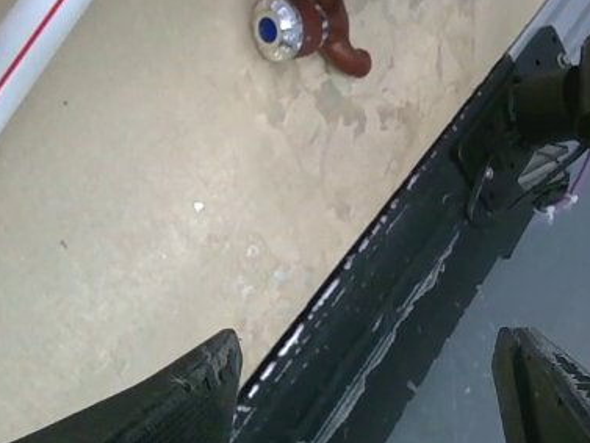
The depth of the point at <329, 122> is 0.459 m.
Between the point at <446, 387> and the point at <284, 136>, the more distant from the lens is the point at <446, 387>.
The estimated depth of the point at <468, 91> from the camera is 0.549 m.
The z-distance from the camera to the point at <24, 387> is 0.344 m.
